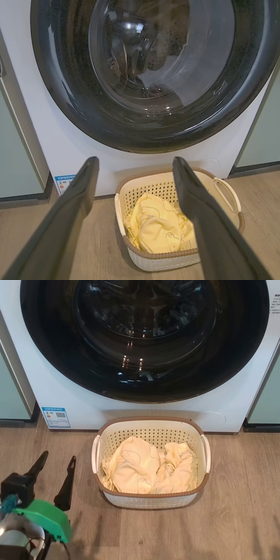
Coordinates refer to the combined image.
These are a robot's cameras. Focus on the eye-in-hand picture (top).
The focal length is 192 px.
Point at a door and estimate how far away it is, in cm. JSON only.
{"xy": [76, 97], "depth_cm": 39.1}
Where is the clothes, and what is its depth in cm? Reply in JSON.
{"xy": [157, 227], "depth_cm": 46.6}
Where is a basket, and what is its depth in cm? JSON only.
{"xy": [161, 262], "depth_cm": 41.6}
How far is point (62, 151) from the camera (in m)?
0.501
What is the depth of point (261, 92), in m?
0.494
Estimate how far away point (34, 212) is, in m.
0.641
